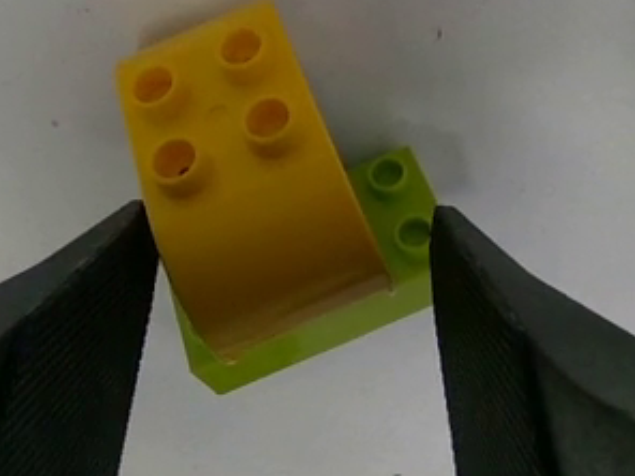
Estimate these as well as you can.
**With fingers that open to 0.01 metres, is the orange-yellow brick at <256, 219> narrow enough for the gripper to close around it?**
no

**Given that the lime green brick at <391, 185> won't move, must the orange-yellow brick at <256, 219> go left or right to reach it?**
right

